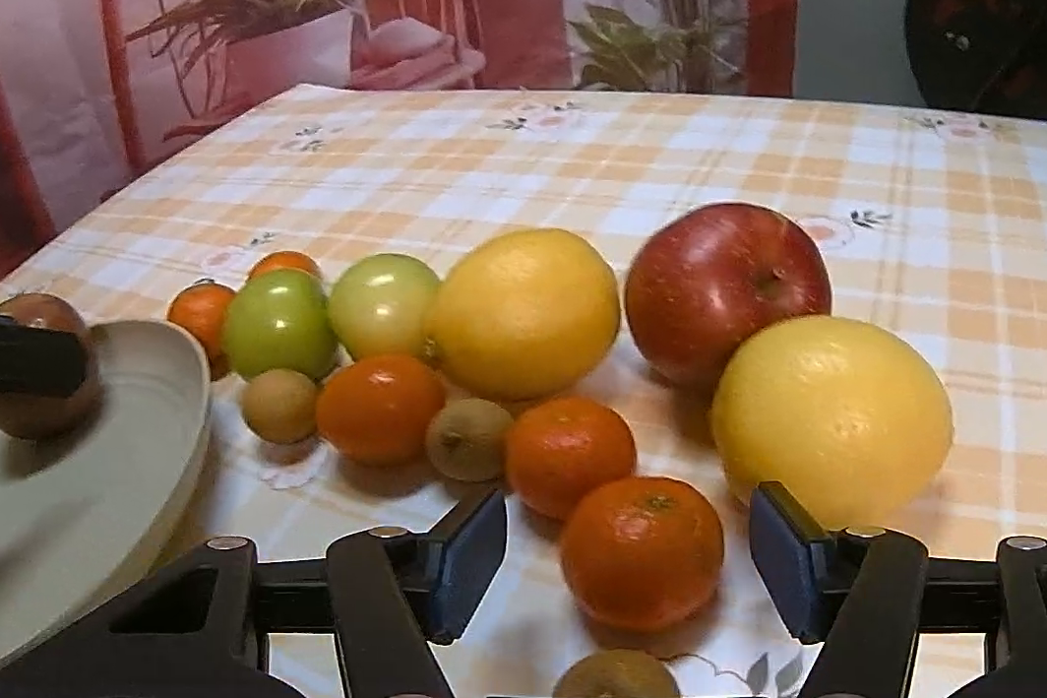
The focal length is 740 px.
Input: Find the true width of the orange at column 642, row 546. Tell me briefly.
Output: Just about 3.7 centimetres.
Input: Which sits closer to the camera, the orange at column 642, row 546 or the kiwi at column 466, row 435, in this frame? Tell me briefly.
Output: The orange, by the look of it.
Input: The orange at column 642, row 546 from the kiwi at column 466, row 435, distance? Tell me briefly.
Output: Around 7.6 centimetres, point to point.
